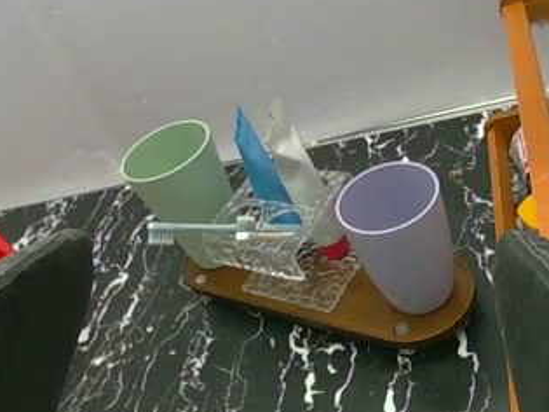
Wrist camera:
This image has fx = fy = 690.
1. If the green cup at pixel <166, 177> were nudged slightly to the left from the camera's view, would the green cup at pixel <166, 177> and the lilac cup at pixel <399, 236> end up closer together or further apart?
Further apart
2. If the image were flipped top to bottom before planning, on which side, right or left, would the lilac cup at pixel <399, 236> appear?
Right
3. If I poke the green cup at pixel <166, 177> on its right side, will it slide toward the centre of the photo?
No
